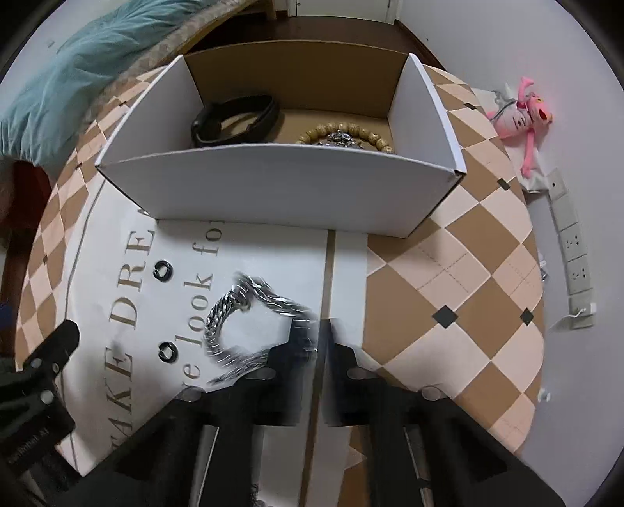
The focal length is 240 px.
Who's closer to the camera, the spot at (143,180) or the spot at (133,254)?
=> The spot at (143,180)
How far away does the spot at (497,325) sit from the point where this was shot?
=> 5.0 in
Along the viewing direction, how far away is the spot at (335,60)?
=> 5.0 in
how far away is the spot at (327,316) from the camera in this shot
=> 5.2 in
